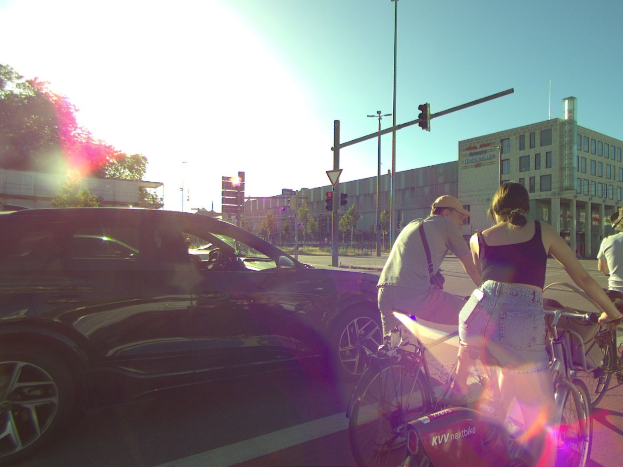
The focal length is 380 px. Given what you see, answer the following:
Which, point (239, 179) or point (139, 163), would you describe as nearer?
point (239, 179)

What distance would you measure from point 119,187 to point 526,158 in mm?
61119

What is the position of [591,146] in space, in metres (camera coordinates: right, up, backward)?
(48.85, 14.55, -66.29)

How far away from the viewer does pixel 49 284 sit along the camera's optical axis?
100 inches

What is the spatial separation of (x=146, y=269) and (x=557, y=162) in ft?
232

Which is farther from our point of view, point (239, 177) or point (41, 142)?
point (41, 142)

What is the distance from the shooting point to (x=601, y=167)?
68.3 metres

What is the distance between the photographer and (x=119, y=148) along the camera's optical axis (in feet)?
224

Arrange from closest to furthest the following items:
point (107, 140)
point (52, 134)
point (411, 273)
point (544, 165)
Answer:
1. point (411, 273)
2. point (52, 134)
3. point (544, 165)
4. point (107, 140)

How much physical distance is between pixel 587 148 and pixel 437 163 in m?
25.3

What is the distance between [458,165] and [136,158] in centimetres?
5810

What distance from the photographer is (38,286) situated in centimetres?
251

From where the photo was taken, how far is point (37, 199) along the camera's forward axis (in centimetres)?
4114

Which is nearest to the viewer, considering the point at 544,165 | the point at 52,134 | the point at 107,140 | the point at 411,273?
the point at 411,273

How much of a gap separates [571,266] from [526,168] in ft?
233

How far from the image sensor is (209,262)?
178 inches

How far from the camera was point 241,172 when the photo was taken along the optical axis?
3352 cm

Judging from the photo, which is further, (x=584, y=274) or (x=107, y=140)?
(x=107, y=140)

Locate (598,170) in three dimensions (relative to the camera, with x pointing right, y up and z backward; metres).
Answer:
(51.09, 10.78, -67.63)

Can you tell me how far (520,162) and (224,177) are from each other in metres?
53.3

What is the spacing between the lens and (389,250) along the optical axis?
260cm

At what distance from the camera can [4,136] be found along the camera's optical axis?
45.1 meters

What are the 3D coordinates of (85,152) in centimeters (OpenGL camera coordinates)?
(-3080, 1062, -5280)
